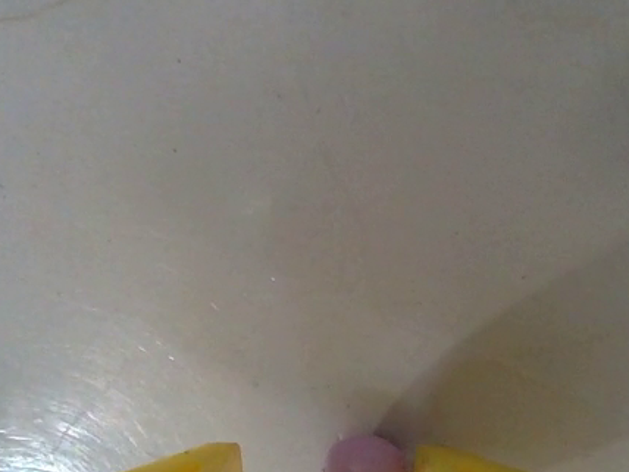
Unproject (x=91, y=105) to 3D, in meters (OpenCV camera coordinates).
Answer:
(-0.032, -0.019, 0.084)

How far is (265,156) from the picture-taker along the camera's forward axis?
78mm

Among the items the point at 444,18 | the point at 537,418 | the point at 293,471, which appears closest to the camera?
the point at 444,18

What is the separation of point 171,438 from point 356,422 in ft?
0.138

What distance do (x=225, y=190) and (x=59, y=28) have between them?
3.1 centimetres

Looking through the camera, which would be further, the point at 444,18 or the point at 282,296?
the point at 282,296

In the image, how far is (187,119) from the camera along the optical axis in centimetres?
8.0

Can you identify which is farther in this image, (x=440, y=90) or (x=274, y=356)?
(x=274, y=356)

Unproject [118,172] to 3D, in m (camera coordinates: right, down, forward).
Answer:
(-0.030, -0.010, 0.088)

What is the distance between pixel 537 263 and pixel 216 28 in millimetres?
50

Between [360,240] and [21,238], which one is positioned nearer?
[360,240]

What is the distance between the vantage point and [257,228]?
3.32 inches

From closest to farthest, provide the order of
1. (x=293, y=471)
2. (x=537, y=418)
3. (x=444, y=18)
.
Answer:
(x=444, y=18) → (x=537, y=418) → (x=293, y=471)

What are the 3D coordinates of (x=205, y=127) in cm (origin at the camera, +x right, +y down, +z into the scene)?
(-1.5, -1.5, 7.9)

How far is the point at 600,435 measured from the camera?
0.268ft

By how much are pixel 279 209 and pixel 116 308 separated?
4.0 cm

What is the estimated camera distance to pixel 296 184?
0.079 metres

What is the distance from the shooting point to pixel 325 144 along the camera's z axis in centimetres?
7.5

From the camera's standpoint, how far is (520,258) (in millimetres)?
73

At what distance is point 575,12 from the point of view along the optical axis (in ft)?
0.194

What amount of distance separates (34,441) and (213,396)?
0.059 m

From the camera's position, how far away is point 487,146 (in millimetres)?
68
